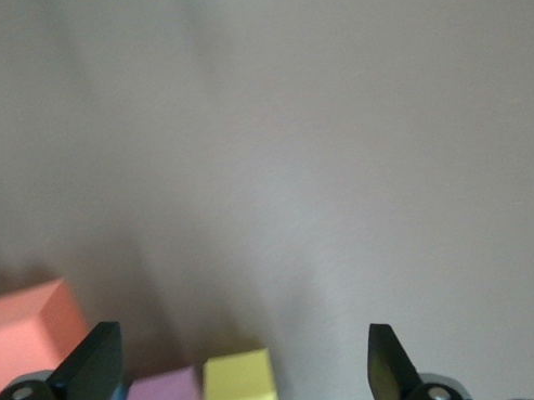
Which half of the picture (left or right) would you mask so that the orange block near 27,331 stays visible?
(1) right (2) left
(1) right

Which image direction, right or left, takes a centred tool away from the orange block near 27,331?
(1) left (2) right
(2) right

